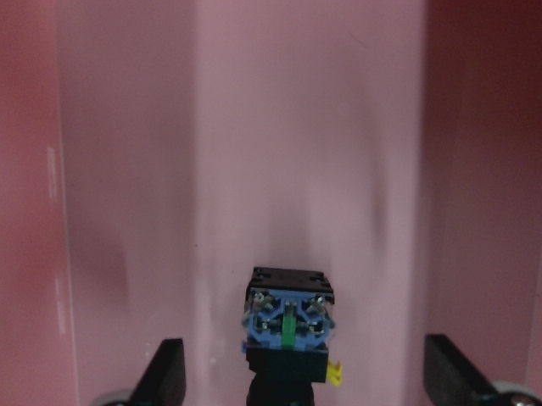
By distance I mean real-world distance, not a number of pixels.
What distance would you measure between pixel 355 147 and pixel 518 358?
0.419 feet

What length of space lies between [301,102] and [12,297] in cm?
13.6

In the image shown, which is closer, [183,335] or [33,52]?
[33,52]

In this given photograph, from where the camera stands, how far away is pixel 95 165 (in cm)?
17.2

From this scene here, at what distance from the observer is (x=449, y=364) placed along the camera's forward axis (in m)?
0.12

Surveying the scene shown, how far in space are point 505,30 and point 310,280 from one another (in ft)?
0.44

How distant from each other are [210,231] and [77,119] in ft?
0.25

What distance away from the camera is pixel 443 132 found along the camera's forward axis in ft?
0.56

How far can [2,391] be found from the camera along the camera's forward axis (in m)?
0.14

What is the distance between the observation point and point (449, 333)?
183mm

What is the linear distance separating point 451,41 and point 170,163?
13.0 centimetres

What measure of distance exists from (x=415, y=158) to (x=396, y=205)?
0.02 metres

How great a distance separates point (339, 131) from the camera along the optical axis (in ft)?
0.56

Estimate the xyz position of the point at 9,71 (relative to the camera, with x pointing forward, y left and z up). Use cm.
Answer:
(14.3, 9.5, 4.8)

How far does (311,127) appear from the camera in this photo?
17.0 centimetres

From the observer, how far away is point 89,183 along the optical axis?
0.17m

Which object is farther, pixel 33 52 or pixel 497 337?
pixel 497 337

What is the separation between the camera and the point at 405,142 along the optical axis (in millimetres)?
171

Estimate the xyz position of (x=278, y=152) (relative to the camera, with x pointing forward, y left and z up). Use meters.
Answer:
(0.172, -0.003, 0.022)

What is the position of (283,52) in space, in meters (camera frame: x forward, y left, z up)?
(0.166, -0.005, 0.064)
